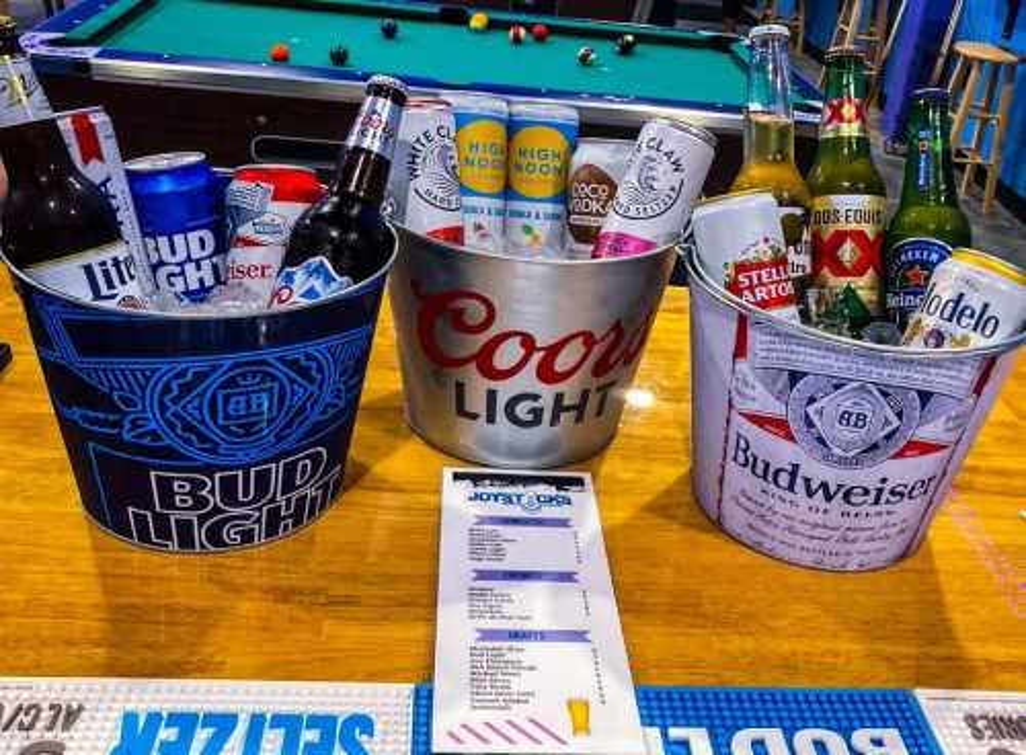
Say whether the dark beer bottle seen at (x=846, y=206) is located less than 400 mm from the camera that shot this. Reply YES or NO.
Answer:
NO
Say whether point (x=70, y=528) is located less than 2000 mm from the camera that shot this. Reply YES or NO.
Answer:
YES
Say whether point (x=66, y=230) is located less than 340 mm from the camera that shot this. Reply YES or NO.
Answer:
NO
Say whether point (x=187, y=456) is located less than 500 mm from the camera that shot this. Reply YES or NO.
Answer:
NO
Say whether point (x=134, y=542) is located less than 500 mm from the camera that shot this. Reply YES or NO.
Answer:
NO
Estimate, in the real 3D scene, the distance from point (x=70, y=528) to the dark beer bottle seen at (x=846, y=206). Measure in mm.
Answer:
Roughly 533 mm
